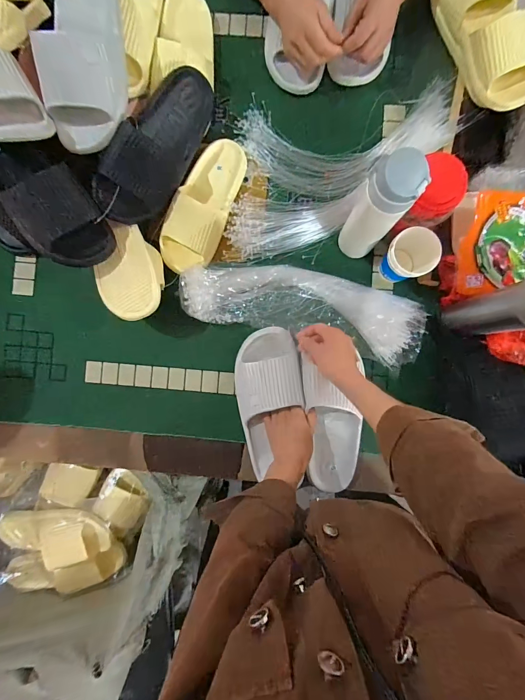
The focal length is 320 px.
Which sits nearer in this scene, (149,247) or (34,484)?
(149,247)

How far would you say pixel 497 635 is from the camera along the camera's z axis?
19.0 centimetres

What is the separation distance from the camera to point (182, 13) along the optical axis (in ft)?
1.866

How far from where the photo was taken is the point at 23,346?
611mm

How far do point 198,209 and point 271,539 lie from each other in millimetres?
511

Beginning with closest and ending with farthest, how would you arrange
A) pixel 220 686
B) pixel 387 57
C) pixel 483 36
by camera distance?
pixel 220 686
pixel 483 36
pixel 387 57

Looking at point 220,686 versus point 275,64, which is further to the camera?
point 275,64

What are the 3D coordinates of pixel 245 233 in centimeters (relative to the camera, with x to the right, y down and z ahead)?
(-3.0, -20.9, 58.1)

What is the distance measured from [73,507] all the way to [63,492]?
0.125ft

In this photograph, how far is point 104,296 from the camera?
21.21 inches

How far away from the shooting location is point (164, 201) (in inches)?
22.02

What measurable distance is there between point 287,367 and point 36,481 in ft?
2.043

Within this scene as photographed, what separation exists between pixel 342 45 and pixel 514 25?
263mm

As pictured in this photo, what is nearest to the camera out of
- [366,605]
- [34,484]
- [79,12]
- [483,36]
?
[366,605]

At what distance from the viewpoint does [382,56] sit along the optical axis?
57.5cm

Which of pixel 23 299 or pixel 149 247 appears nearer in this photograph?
pixel 149 247

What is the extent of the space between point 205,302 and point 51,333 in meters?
0.313

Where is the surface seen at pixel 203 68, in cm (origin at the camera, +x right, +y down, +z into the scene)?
(-10.1, -47.8, 55.1)

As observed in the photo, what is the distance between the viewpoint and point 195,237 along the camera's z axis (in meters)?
0.572

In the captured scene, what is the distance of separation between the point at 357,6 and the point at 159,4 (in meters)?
0.339

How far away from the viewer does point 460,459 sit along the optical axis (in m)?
0.294

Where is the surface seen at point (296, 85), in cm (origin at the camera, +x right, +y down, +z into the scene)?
(6.4, -49.5, 60.8)

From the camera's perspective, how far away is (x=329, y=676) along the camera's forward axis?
0.196m
